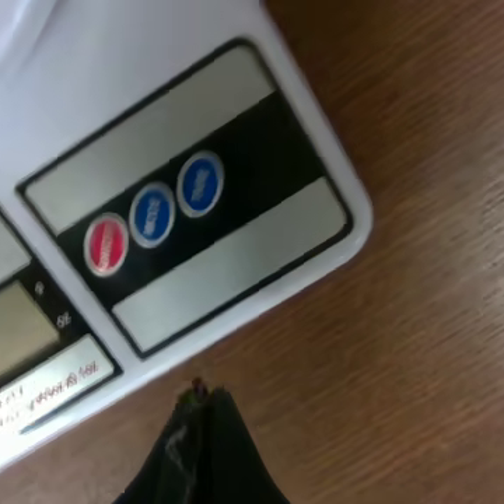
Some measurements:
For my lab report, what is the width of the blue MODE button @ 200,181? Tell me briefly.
The blue MODE button @ 200,181: about 0.4 inches.
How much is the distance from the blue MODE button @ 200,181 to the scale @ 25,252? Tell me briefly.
Around 1.9 inches.
